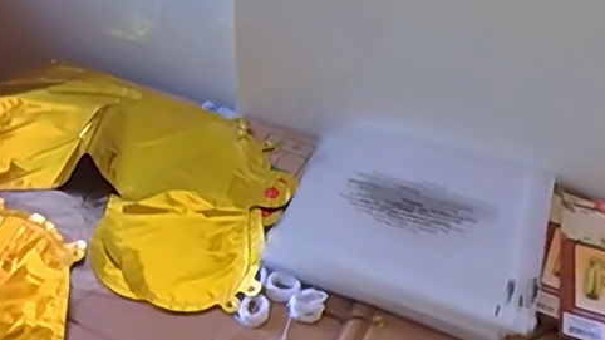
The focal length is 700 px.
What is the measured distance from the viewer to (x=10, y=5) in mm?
1003

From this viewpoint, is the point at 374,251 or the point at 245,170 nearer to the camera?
the point at 374,251

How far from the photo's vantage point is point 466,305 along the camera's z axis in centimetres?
58.2

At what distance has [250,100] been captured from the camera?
793mm

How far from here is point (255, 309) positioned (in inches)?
23.24

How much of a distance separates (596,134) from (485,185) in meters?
0.114

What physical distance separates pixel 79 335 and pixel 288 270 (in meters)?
0.183

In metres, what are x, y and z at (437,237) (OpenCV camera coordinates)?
(0.118, 0.060, 0.637)

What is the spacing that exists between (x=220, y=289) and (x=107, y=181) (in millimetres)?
176

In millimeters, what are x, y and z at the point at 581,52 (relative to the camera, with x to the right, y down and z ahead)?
(259, -110, 691)

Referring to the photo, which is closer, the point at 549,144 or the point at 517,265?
the point at 517,265

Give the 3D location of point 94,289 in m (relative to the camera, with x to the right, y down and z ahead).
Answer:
(-0.180, 0.103, 0.593)

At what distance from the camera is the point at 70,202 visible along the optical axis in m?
0.673

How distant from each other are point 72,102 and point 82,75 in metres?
0.057

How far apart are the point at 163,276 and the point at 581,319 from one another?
1.130 feet

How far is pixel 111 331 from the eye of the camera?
1.851 ft

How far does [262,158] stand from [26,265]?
0.858 feet

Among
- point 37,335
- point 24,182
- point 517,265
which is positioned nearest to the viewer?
point 37,335

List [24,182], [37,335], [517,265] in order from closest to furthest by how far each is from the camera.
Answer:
[37,335] < [517,265] < [24,182]

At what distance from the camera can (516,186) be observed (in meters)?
0.695

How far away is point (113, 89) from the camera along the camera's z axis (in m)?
0.812

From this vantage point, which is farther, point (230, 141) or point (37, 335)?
point (230, 141)

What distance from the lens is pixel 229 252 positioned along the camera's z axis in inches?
24.55
